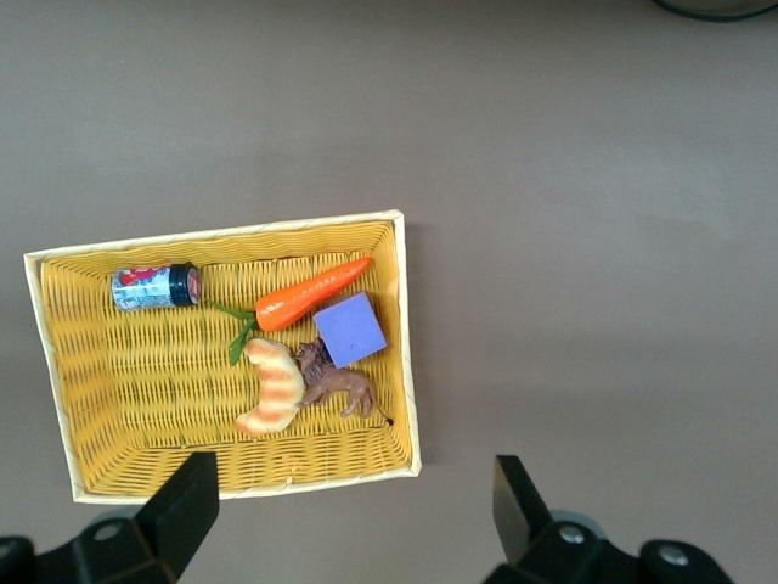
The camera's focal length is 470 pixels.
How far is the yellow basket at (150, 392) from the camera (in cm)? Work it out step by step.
Physical size ≈ 38.1 cm
Edge pixels: (53, 385), (409, 343)
Size in the image = √((409 − 53)² + (385 − 343)²) = 358 px
Distance from the camera = focal length × physical size ÷ size in the image = 470 × 38.1 ÷ 358 = 50.0 cm
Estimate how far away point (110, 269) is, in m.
0.52
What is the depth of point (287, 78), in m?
0.53
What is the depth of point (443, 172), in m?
0.55
